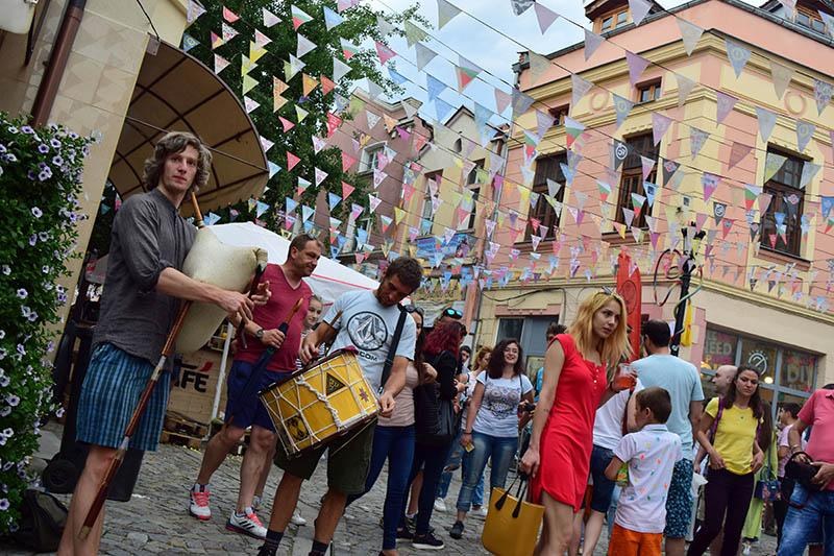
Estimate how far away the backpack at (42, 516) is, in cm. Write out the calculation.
Endpoints: (48, 492), (33, 551)
Actual span ≈ 30.1 cm
Span in the image = √((48 - 33)² + (551 - 492)²) = 61 px
Focal length ≈ 750 px
Distance from the camera = focal length · actual span / span in the image = 750 · 30.1 / 61 = 370.1 cm
